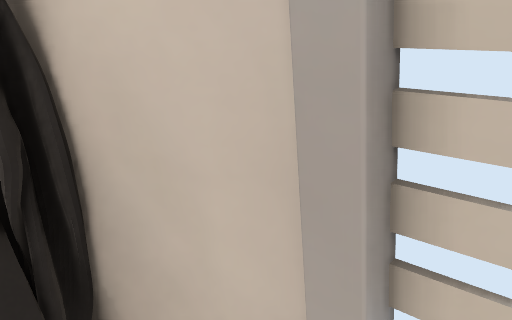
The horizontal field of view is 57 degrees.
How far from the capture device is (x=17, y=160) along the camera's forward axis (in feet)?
2.03

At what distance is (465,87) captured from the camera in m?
0.25

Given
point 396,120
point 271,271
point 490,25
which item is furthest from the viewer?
point 271,271

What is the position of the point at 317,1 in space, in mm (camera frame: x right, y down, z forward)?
(33, -84, 253)

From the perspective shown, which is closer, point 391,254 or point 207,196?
point 391,254

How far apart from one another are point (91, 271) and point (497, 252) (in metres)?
0.65

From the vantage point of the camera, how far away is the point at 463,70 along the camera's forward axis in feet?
0.82

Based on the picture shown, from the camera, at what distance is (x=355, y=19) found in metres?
0.24

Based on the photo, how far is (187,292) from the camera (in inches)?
21.97

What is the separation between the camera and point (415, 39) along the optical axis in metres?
0.25

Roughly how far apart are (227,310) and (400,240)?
258 mm

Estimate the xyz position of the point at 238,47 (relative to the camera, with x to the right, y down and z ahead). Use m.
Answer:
(-0.014, -0.089, 0.375)

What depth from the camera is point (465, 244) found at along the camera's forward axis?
0.27m

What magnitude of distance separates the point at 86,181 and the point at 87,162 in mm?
35

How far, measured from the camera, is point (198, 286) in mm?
536

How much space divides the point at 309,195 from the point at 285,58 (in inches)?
4.19

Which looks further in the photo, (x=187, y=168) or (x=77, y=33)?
(x=77, y=33)

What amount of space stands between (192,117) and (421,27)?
246 millimetres

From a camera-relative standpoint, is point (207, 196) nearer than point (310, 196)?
No

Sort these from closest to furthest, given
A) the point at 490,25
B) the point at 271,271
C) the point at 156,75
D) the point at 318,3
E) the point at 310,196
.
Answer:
the point at 490,25 < the point at 318,3 < the point at 310,196 < the point at 271,271 < the point at 156,75

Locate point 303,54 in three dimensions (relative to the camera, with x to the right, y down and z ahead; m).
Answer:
(0.027, -0.060, 0.271)

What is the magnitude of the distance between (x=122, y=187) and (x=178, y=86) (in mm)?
200

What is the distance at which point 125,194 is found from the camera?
58.9cm
